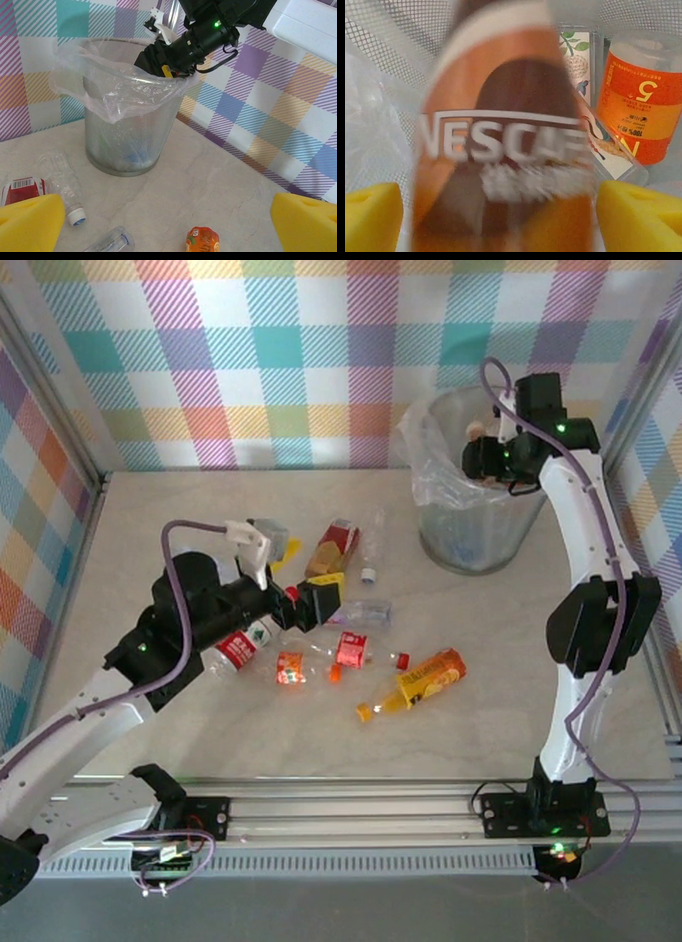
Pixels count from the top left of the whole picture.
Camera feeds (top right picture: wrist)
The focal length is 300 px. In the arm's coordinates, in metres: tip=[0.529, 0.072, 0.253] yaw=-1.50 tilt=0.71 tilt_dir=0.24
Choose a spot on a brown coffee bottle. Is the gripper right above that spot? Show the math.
Brown coffee bottle: at (505, 144)
Going straight down, the gripper lands at: (498, 196)
Offset right in the picture ≈ 0.005 m
Offset up in the picture ≈ 0.015 m
Picture right, in the arm's axes = (cos(yaw), sin(yaw)) = (cos(-1.50), sin(-1.50)) = (0.071, -0.997)
Picture up, in the arm's axes = (-sin(yaw), cos(yaw)) = (0.997, 0.071)
Move = offset right · picture right + offset up · picture up = 0.005 · (0.071, -0.997) + 0.015 · (0.997, 0.071) = (0.015, -0.004) m
Goal = tip + move = (0.529, 0.072) + (0.015, -0.004) = (0.544, 0.068) m
Length of the move = √(0.015² + (-0.004)²) = 0.016 m
Lined up (within 0.02 m)? 0.016 < 0.02, so yes
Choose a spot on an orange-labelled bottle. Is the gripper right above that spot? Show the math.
Orange-labelled bottle: at (643, 100)
Going straight down, the gripper lands at: (498, 196)
Offset right in the picture ≈ 0.081 m
Offset up in the picture ≈ 0.047 m
Picture right, in the arm's axes = (cos(yaw), sin(yaw)) = (cos(-1.50), sin(-1.50)) = (0.071, -0.997)
Picture up, in the arm's axes = (-sin(yaw), cos(yaw)) = (0.997, 0.071)
Move = offset right · picture right + offset up · picture up = 0.081 · (0.071, -0.997) + 0.047 · (0.997, 0.071) = (0.053, -0.077) m
Goal = tip + move = (0.529, 0.072) + (0.053, -0.077) = (0.582, -0.005) m
Length of the move = √(0.053² + (-0.077)²) = 0.093 m
Lined up (within 0.02 m)? 0.093 ≥ 0.02, so no
